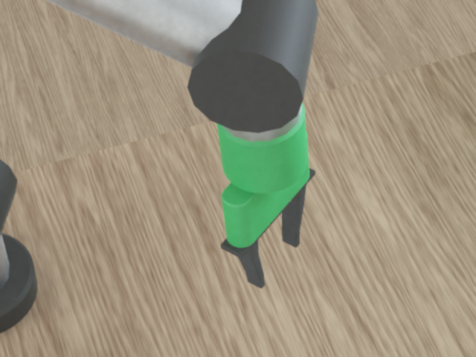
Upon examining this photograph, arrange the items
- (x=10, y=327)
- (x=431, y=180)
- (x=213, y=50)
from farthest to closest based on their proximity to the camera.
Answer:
1. (x=431, y=180)
2. (x=10, y=327)
3. (x=213, y=50)

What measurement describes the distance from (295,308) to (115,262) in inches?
7.81

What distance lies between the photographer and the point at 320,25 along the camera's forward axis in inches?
104.40

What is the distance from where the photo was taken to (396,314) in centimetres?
131.3

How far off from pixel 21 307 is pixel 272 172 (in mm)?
368

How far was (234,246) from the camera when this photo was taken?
1124 millimetres

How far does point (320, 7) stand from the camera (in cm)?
268.7

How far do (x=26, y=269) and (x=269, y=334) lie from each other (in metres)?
0.26

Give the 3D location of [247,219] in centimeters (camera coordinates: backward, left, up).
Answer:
(-109.5, -0.8, -3.5)

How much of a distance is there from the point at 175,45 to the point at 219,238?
441mm

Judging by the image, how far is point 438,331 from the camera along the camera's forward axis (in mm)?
1300

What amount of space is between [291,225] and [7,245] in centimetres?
31.8

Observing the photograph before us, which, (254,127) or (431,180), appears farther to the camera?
(431,180)

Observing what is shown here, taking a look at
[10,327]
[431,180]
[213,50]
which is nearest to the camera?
[213,50]

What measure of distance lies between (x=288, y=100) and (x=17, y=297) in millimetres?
445

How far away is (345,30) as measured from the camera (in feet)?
8.66

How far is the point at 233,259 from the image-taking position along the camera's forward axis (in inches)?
53.56

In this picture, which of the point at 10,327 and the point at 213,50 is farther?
the point at 10,327

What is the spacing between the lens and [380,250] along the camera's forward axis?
4.482 feet

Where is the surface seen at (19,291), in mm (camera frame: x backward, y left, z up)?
(-1294, 221, -115)

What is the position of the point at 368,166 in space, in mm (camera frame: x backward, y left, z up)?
(-1441, -147, 13)

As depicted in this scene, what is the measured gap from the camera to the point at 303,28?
3.250ft
